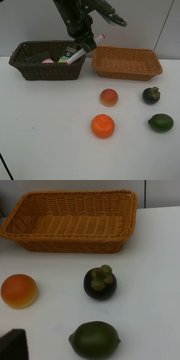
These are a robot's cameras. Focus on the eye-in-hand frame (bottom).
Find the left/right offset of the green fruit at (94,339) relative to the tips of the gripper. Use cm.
For the green fruit at (94,339): 2.3 cm to the left.

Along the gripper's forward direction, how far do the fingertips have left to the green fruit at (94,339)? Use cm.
Around 19.9 cm forward.

